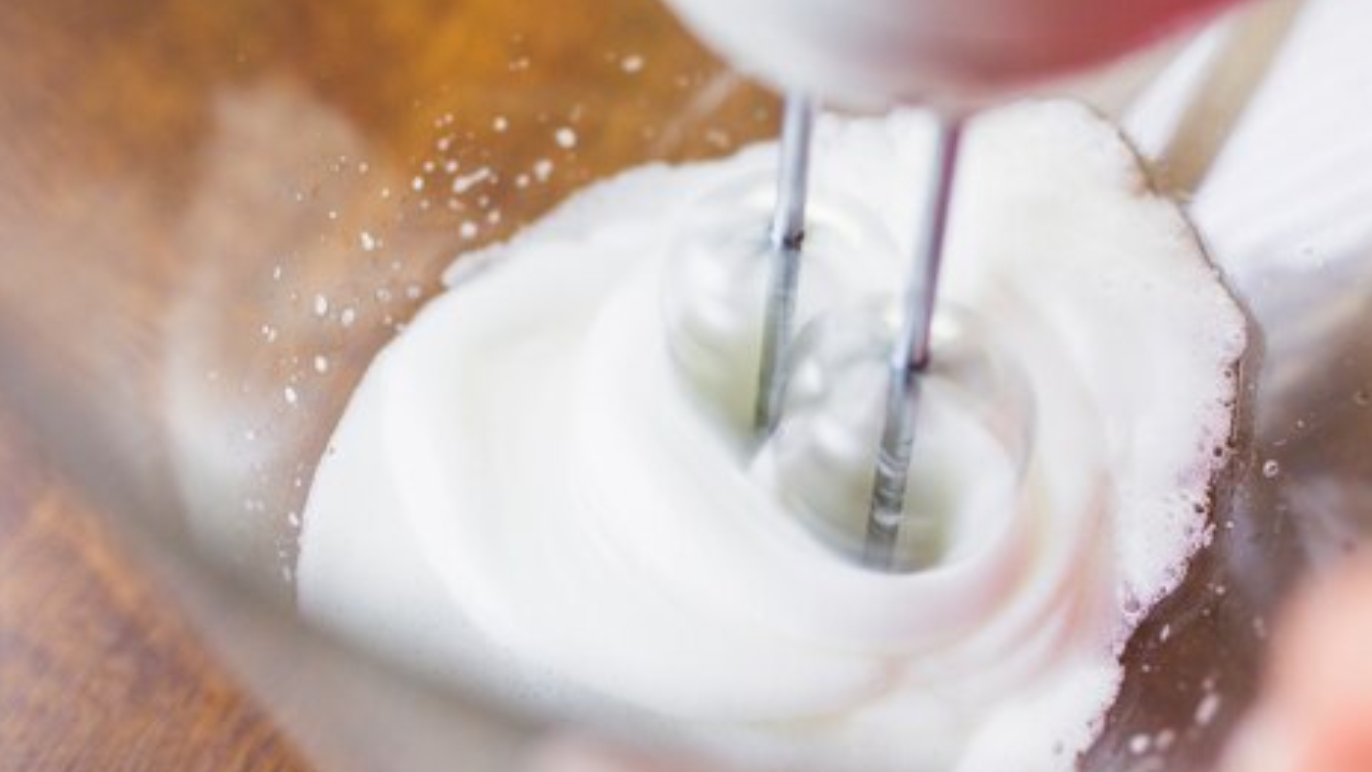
### Now find how far point (546, 608) is from the mixer beater shaft at (911, 355).
Roughly 110 mm

### Now find how far point (616, 57) is from point (619, 310).
Roughly 91 mm

### Compute the depth of the mixer beater shaft at (911, 355) in camera coordinates.
Roughly 754 mm

### is point (546, 608) nearer to camera compared to point (616, 57)
Yes

### What distance separates point (619, 310) from the camera?
Roughly 831 mm

### Quick one: depth of point (340, 496)?
Roughly 806 mm

